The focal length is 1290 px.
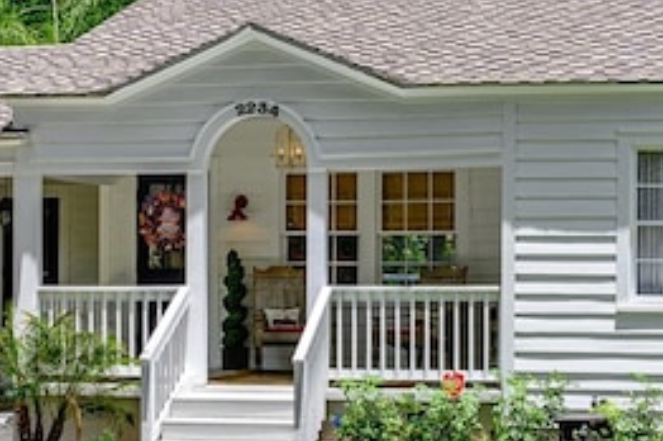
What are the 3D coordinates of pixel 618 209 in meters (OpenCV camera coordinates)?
(2.82, -0.11, 12.55)

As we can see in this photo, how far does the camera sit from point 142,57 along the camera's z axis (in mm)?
14666

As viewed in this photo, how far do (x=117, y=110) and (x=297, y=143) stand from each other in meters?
2.68

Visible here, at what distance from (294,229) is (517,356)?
162 inches

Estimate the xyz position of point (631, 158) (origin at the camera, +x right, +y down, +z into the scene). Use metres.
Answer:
(2.95, -0.61, 12.58)

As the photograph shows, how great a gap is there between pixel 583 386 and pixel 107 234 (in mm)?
6700

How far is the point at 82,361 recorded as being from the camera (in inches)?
493

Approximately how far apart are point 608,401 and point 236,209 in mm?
5659

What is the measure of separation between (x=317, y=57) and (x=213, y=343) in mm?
4213

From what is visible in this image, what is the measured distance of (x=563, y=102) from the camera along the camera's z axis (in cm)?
1266

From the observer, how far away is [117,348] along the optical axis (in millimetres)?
12785

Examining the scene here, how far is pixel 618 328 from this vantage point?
12.6 meters

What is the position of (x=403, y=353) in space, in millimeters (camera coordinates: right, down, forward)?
(786, 1444, 13893)

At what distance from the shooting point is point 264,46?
13204mm

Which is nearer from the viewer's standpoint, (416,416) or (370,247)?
(416,416)

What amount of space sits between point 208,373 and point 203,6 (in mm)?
5224

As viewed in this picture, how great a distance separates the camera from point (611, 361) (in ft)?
41.1

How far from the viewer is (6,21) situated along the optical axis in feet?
92.6

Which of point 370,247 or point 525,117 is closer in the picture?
point 525,117

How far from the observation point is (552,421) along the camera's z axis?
39.5 ft

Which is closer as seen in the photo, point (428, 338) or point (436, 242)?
point (428, 338)
